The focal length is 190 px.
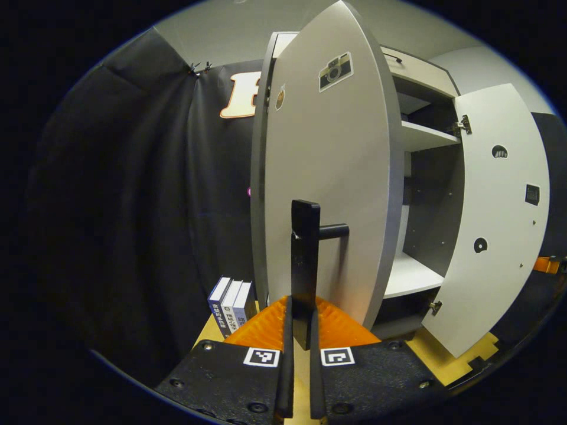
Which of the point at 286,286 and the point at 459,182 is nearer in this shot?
the point at 286,286

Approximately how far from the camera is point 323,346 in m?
0.07

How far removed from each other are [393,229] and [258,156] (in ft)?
0.78

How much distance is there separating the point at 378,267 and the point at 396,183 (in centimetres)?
5.4

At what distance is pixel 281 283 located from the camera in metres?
0.25

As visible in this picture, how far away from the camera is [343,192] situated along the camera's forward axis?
0.12m

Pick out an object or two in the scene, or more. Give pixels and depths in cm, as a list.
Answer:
- upright black bar handle (305, 260): 10.4 cm
- desk (207, 333): 50.7 cm

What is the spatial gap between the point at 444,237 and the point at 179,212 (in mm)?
897

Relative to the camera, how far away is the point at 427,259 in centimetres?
45.1

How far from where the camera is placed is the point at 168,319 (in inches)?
20.53

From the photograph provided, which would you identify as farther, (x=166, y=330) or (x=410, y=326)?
(x=166, y=330)

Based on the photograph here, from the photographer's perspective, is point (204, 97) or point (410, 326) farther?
point (204, 97)

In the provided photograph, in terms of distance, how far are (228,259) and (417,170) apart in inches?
32.36

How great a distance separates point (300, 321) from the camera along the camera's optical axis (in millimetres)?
111

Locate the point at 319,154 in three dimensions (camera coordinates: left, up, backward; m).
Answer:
(-0.028, 0.052, -0.142)

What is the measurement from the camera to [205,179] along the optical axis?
0.69 m

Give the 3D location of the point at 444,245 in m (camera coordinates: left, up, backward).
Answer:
(-0.443, -0.103, -0.376)

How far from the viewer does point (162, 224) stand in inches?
22.72
